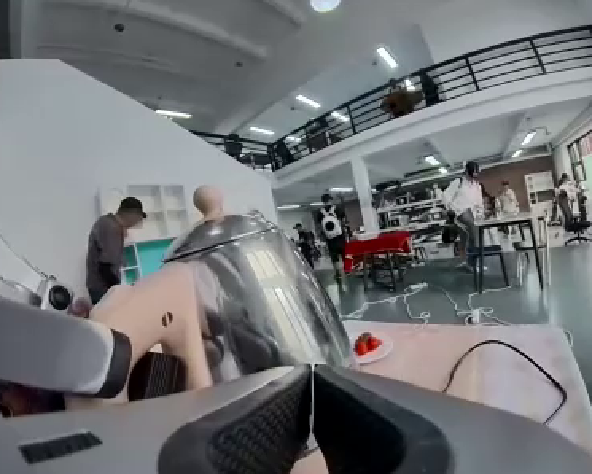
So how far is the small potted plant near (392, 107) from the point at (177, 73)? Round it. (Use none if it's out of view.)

none

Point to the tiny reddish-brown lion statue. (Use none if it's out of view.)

none

